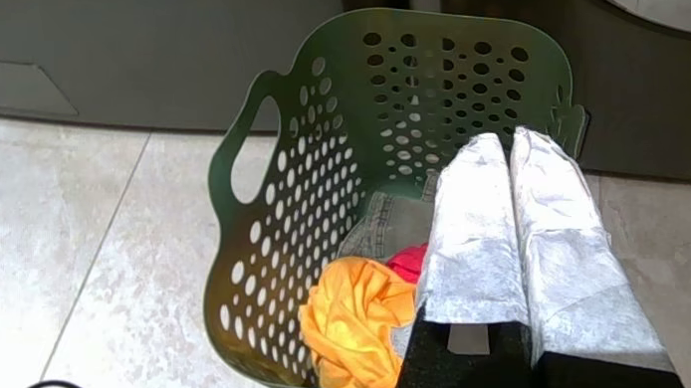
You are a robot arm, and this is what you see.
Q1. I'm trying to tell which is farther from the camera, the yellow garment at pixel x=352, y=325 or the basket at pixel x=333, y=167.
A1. That would be the basket.

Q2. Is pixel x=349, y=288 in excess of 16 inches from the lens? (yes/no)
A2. Yes

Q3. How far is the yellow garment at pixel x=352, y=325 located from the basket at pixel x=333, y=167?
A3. roughly 20.7 centimetres

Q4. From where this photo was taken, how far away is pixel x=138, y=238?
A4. Roughly 98.3 centimetres.

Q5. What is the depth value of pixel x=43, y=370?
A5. 89.8 centimetres from the camera.

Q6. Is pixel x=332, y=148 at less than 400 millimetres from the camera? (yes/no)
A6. No

